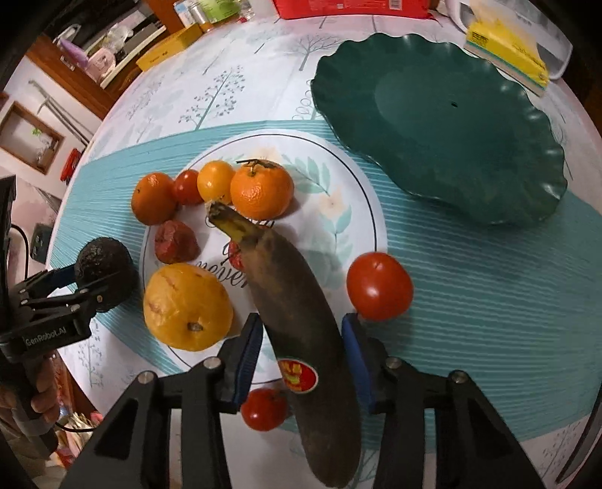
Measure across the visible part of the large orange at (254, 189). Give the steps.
Physical size ~ 3.9 cm
Endpoints: (230, 189), (294, 189)
Size in pixels = 294 - 230 = 64 px
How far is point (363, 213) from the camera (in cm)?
13.8
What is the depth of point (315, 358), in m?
0.097
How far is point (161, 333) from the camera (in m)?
0.099
